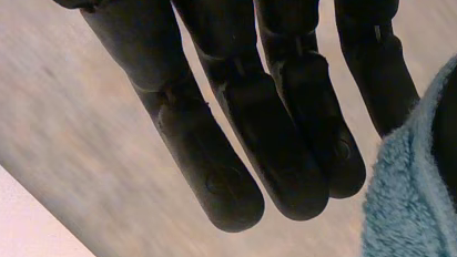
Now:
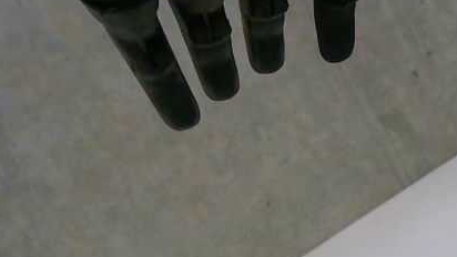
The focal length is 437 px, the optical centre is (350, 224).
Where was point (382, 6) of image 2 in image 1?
out of view
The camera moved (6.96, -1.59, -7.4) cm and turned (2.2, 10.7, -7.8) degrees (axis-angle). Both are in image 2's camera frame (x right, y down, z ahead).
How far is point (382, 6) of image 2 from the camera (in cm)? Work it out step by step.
In image 1: out of view, so can't triangulate
Depth ~ 66.7 cm
